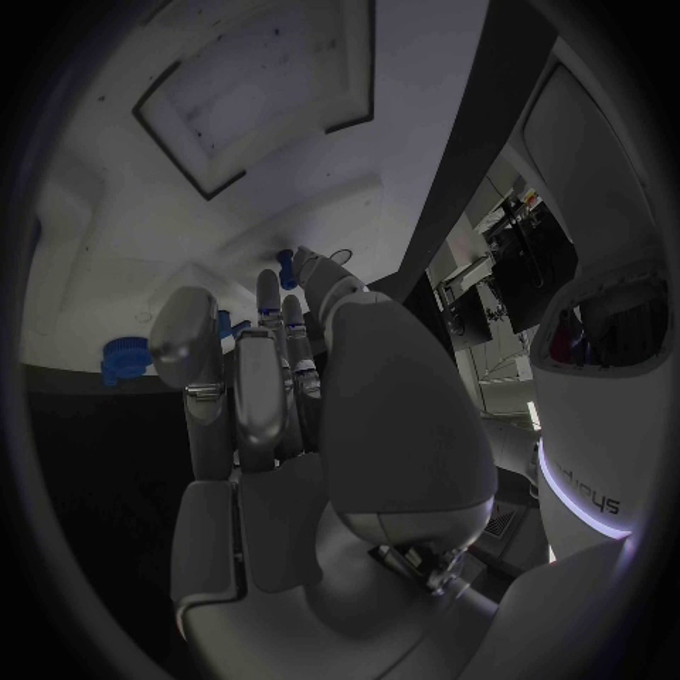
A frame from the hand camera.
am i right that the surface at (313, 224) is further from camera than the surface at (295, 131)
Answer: Yes
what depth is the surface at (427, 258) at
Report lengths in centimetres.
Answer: 26.6 cm
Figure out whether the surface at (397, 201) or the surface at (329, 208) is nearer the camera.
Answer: The surface at (329, 208)
